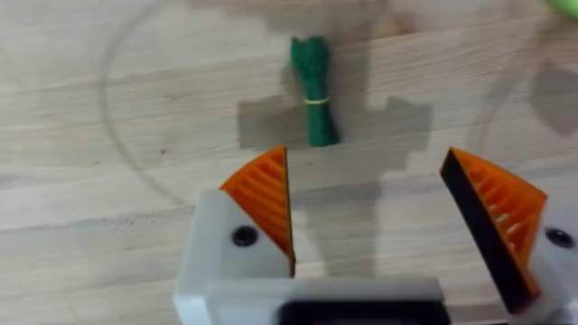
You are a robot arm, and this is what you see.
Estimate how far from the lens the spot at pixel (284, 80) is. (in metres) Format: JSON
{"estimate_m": 0.31}
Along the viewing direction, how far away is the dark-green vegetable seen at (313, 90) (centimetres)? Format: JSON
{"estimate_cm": 29}
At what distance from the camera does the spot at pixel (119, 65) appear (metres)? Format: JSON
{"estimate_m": 0.30}
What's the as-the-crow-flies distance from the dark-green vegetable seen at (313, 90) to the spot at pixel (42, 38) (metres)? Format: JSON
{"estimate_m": 0.25}
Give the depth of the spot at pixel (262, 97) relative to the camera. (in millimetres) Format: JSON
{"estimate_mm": 310}
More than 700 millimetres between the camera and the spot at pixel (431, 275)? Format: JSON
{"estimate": false}
